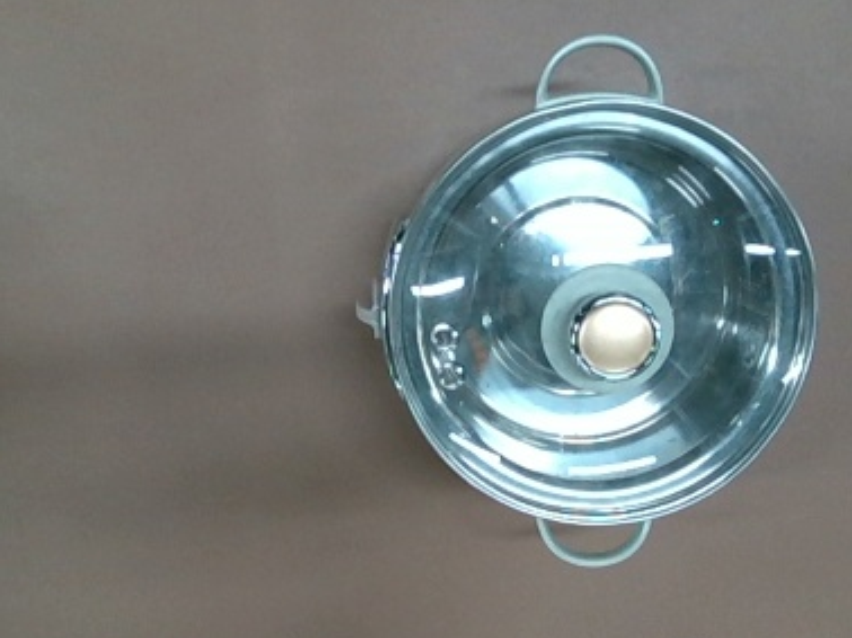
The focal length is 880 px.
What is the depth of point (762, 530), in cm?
64.7
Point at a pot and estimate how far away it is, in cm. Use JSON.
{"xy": [589, 314], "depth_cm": 43.6}
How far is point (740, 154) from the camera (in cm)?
47.0
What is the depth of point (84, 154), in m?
0.604
